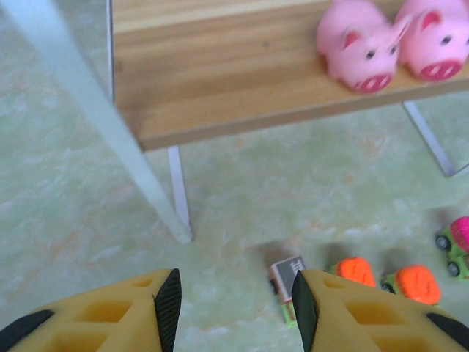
1. When the small pink plastic pig near column 357, row 39 is spotted after the shelf leg near column 438, row 153 during a straight side-to-side glance across the photo, toward which side, right or left, is the glance moving?
Left.
2. Measuring horizontal pixel position from the image's left edge, is the small pink plastic pig near column 357, row 39 nearer to that edge than the shelf leg near column 438, row 153?
Yes.
3. In pixel coordinates with the origin at the top-left and y increasing downward, which has the larger y value: the small pink plastic pig near column 357, row 39 or the shelf leg near column 438, row 153?
The shelf leg.
4. If the centre marker had to be moved to sit on the orange-topped toy car near column 414, row 282, should the marker go right or left?
Right.
5. Suppose the image is cut down the middle and the two halves trade places. Would the orange-topped toy car near column 414, row 282 then sit in the right-hand half?
No.
